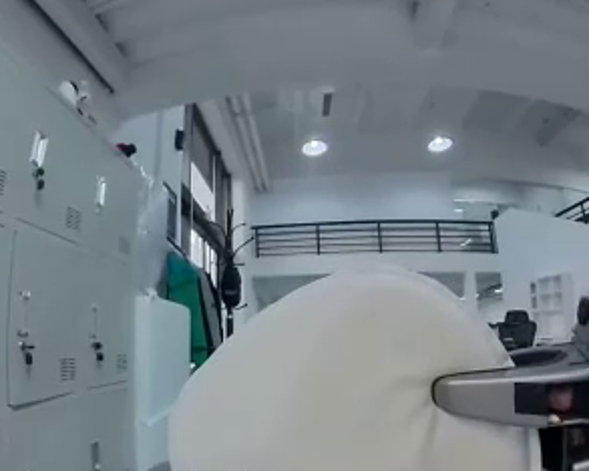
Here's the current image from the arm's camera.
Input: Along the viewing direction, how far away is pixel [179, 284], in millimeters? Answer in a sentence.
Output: In this image, the depth of pixel [179, 284] is roughly 1955 mm.
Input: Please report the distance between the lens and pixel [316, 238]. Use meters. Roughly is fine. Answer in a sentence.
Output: The distance between the lens and pixel [316, 238] is 7.09 m.
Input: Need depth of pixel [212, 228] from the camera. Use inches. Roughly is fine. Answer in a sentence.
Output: Measured from the camera, pixel [212, 228] is 194 in away.
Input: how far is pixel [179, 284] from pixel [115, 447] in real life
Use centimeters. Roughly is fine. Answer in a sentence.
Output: The segment joining pixel [115, 447] and pixel [179, 284] has a length of 127 cm.
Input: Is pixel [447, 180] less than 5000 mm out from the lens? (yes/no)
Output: no
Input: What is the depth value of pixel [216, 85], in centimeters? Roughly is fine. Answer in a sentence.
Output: The camera is separated from pixel [216, 85] by 191 cm.
